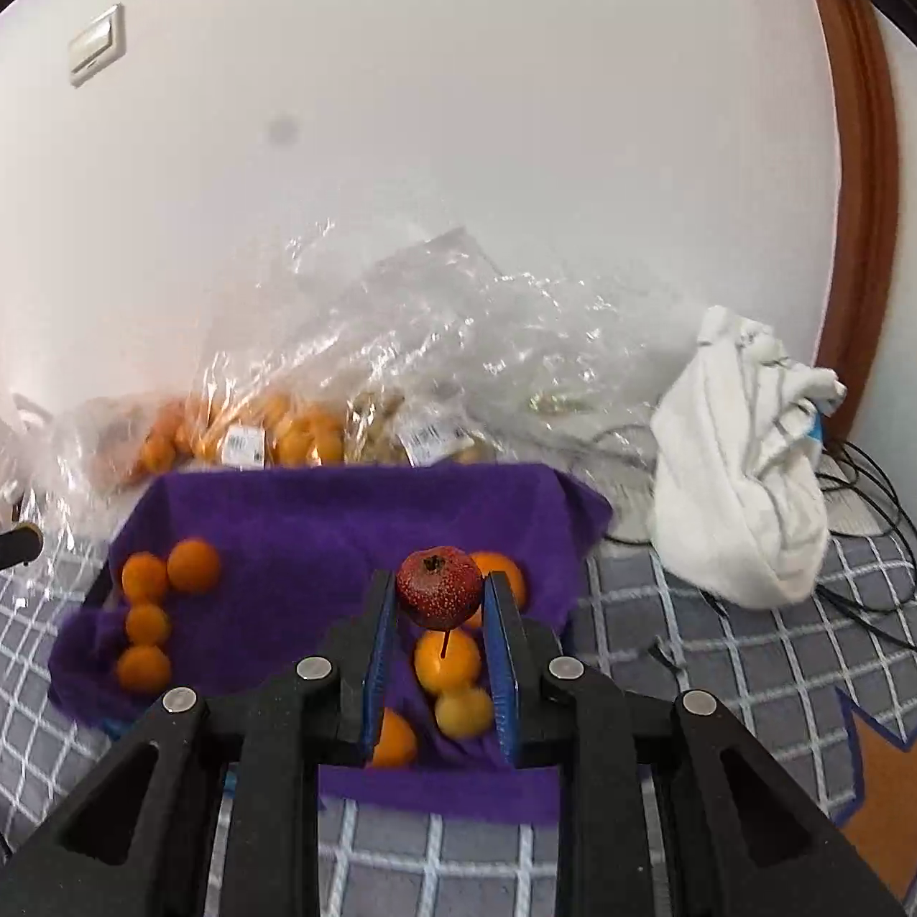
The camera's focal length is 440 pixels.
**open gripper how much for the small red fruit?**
22 mm.

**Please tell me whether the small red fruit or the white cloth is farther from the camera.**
The white cloth.

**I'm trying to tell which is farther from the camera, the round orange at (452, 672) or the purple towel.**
The purple towel.

